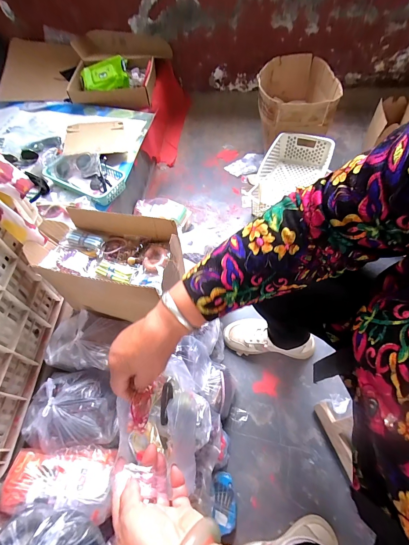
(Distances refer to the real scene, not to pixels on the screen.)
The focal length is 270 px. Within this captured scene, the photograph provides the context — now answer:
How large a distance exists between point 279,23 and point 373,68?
0.522 metres

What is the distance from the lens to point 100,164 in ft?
2.843

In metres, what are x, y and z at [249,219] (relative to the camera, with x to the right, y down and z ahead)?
(0.176, -0.205, 1.047)

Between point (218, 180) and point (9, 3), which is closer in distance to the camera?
point (218, 180)

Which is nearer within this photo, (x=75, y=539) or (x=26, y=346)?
(x=75, y=539)

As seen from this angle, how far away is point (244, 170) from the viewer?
118.0cm

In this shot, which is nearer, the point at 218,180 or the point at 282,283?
the point at 282,283

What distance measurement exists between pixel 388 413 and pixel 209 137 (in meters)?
1.375

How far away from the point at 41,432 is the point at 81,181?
27.49 inches

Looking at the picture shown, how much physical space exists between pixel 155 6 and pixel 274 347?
1.709 m

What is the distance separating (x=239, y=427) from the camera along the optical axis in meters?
0.654

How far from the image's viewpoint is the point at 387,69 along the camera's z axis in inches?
53.51

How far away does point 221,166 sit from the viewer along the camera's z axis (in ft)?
4.046

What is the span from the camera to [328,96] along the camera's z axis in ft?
3.376

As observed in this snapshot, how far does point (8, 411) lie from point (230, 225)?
2.613ft

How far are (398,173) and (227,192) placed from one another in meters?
0.981

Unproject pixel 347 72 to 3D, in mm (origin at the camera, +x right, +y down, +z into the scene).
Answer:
(740, -1035, 1392)

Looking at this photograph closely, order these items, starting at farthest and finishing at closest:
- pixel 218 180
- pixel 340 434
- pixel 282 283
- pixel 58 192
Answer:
pixel 218 180 > pixel 58 192 > pixel 340 434 > pixel 282 283

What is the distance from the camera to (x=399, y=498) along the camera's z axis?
7.97 inches

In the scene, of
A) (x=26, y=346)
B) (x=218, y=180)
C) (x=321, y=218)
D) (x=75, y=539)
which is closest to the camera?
(x=321, y=218)

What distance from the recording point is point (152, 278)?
0.489 m

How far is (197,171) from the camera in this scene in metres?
1.206

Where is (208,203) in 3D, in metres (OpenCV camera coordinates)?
(0.015, -0.284, 1.109)
